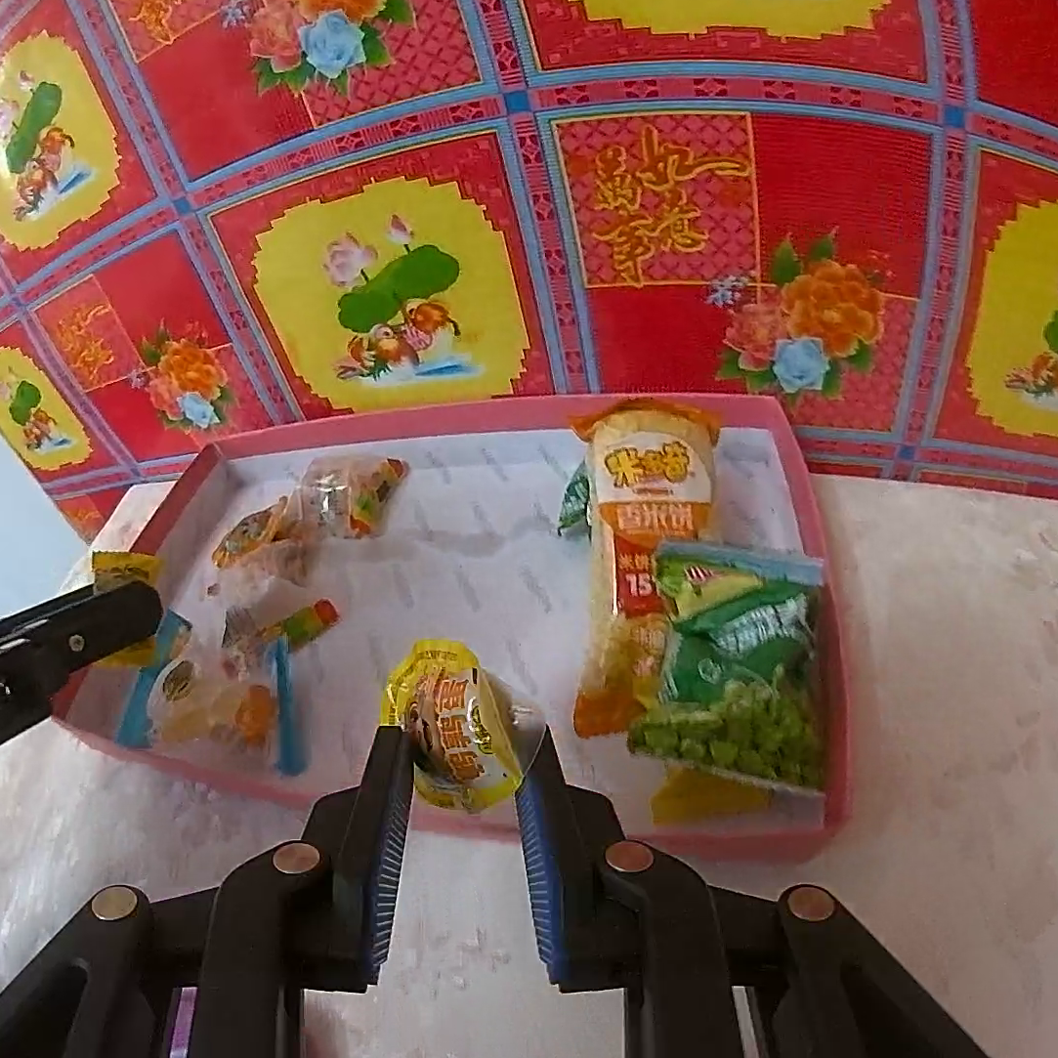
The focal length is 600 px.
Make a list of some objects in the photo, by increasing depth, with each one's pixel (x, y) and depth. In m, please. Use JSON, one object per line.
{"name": "green snack bag", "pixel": [738, 695], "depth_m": 0.122}
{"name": "yellow rice cracker package", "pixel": [650, 464], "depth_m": 0.171}
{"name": "green snack bag", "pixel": [573, 517], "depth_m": 0.214}
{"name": "pink shallow box", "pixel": [468, 550], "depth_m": 0.237}

